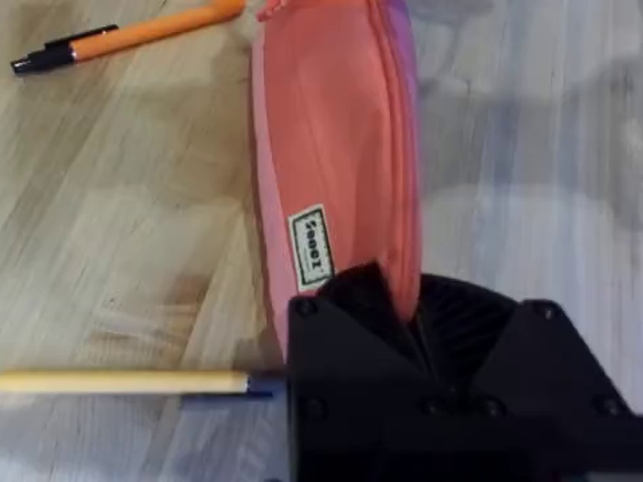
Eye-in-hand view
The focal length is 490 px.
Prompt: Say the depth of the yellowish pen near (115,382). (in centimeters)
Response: Around 21.1 centimeters.

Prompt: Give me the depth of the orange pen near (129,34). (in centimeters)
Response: Around 28.0 centimeters.

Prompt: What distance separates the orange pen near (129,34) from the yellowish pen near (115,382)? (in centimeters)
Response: Around 19.9 centimeters.

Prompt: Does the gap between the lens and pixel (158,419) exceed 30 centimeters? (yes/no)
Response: No.

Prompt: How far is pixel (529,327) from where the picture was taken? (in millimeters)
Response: Around 131 millimeters.

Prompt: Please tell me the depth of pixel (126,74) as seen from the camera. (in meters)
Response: Around 0.281 meters.

